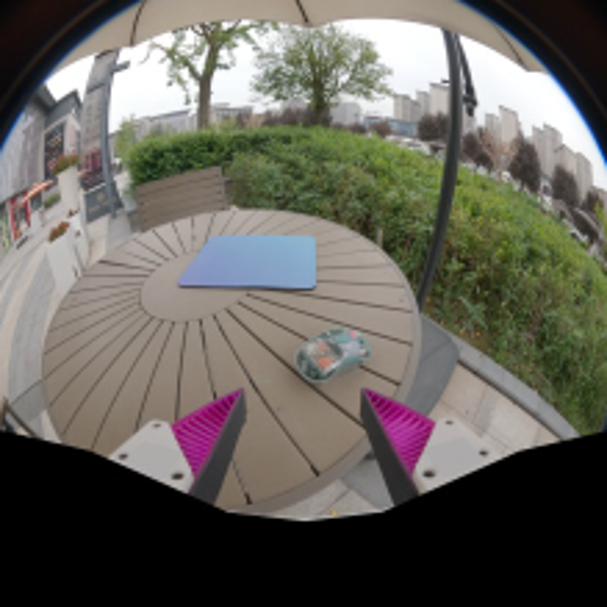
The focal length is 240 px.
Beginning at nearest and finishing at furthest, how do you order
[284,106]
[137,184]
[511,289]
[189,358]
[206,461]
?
[206,461], [189,358], [511,289], [137,184], [284,106]

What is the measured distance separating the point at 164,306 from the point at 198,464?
1.192 ft

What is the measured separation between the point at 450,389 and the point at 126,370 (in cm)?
138.8

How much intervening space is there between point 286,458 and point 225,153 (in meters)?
3.874

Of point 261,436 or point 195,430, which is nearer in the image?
point 195,430

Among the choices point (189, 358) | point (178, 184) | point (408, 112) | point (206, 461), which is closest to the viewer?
point (206, 461)

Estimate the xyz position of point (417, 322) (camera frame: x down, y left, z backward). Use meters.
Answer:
(0.031, -0.180, -0.355)

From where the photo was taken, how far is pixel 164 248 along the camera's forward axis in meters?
0.542

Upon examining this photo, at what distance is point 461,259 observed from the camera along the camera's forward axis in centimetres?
127.9

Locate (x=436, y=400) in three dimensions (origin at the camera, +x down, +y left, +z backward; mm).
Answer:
(455, -621, -944)

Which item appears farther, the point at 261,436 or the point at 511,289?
the point at 511,289

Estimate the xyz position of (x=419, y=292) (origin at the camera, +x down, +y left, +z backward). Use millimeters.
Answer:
(-47, -500, -959)

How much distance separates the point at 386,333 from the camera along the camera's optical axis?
0.337 m

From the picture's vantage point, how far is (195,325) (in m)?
0.343

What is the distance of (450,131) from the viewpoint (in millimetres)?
514

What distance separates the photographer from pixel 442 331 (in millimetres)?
1228

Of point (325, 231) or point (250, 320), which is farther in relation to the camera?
point (325, 231)

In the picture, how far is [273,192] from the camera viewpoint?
238.6 cm

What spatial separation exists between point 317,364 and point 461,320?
4.810 ft

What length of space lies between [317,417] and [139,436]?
7.80 inches

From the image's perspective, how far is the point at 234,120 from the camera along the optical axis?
4092mm

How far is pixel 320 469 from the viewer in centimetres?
19.5

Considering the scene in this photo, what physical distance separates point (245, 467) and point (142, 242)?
652 millimetres
